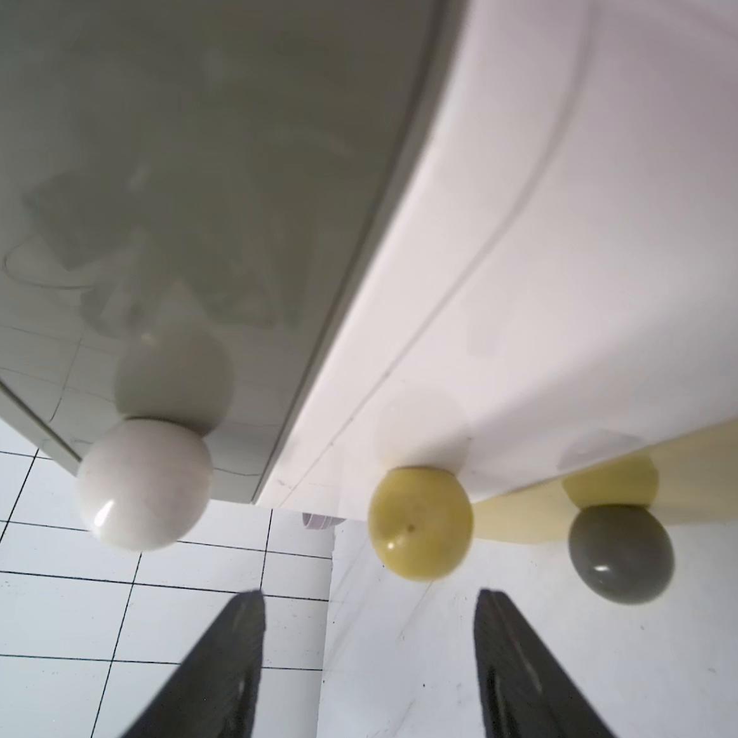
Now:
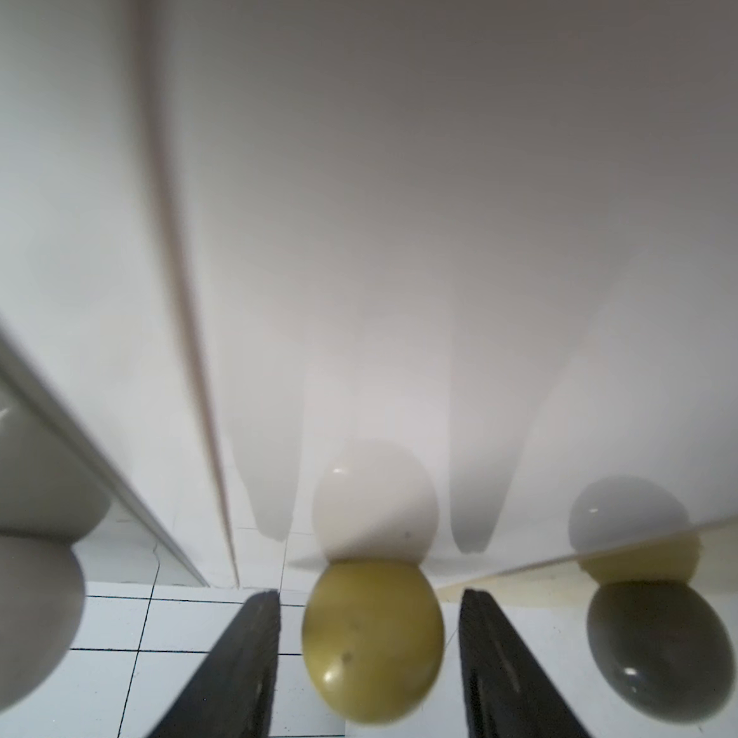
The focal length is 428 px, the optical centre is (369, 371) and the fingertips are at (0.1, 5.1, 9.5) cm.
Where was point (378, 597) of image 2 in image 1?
[432, 491]
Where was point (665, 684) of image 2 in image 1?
[624, 576]
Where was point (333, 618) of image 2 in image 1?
[401, 502]
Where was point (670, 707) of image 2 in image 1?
[626, 591]
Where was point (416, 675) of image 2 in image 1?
[455, 547]
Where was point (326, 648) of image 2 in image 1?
[394, 523]
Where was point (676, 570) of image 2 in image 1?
[639, 496]
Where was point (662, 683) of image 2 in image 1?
[621, 576]
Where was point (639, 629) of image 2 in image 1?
[609, 539]
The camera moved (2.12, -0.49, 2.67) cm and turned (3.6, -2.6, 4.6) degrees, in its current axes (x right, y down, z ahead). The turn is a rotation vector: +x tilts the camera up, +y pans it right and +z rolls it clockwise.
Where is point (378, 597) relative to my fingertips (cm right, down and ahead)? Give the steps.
In image 1: (432, 491)
Lens distortion: small
Without the rotation = (432, 491) rotated by (-3.6, 2.6, -4.6) degrees = (464, 515)
Shift in x = 464 - 378 = 86 px
Pixels from centre = 464 - 369 = 95 px
Depth = (focal length * move right - pixels from centre * move ahead) / shift = (428 * 2.12 - 95 * 2.67) / 86 = (907.36 - 253.65) / 86 = 653.71 / 86 = 7.6 cm
Right of the camera: about 0.2 cm
Down from the camera: about 3.8 cm
Offset = (right, down, depth) - fingertips = (0.2, 3.8, 7.6) - (0.1, 5.1, 9.5) = (0.1, -1.3, -1.9) cm
If I closed now, would that point be between the fingertips? no
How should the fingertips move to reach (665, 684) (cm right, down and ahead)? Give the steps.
In image 1: (624, 576)
Lens distortion: small
Without the rotation = (624, 576) rotated by (-3.6, 2.6, -4.6) degrees = (678, 593)
Shift in y = 593 - 684 = -91 px
Pixels from centre = 593 - 371 = 222 px
Depth = (focal length * move down - pixels from centre * move ahead) / shift = (428 * (-0.49) - 222 * 2.67) / (-91) = (-209.72 - 592.74) / (-91) = -802.46 / (-91) = 8.8 cm
Right of the camera: about 6.1 cm
Down from the camera: about 6.0 cm
Offset = (right, down, depth) - fingertips = (6.1, 6.0, 8.8) - (0.1, 5.1, 9.5) = (6.0, 0.9, -0.7) cm
If I closed now, would that point be between the fingertips? no
